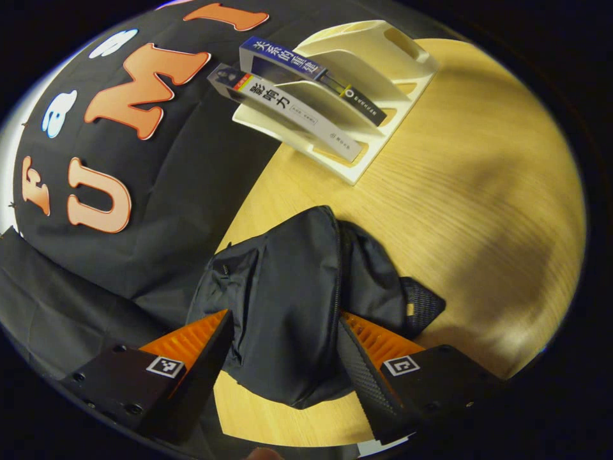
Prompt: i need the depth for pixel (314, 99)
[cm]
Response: about 23.0 cm

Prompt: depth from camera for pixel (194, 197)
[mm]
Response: about 643 mm

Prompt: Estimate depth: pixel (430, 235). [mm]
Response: about 165 mm

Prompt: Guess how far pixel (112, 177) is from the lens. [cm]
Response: about 44.1 cm

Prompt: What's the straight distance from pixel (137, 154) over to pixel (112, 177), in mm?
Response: about 139 mm

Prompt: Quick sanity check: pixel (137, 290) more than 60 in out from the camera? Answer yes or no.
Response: no

